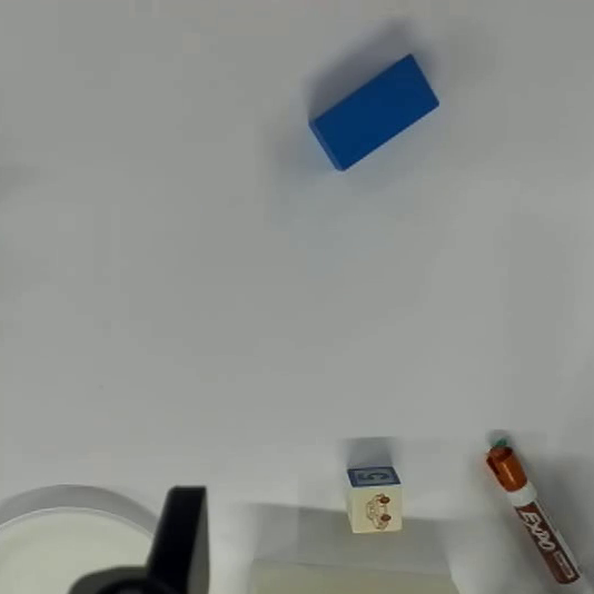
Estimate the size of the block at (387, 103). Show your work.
Physical span ≈ 6.3 cm
Edge pixels: (323, 148), (425, 78)
Span in pixels = √((425 − 323)² + (148 − 78)²) = 124 px
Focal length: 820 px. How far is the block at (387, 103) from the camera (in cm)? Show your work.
Distance = focal length × physical span / span in pixels = 820 × 6.3 / 124 = 41.7 cm
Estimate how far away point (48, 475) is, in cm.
50.6
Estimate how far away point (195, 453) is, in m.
0.505
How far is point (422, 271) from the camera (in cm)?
47.9
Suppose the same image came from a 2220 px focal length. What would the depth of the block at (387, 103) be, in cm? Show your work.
Distance = focal length × physical span / span in pixels = 2220 × 6.3 / 124 = 112.8 cm
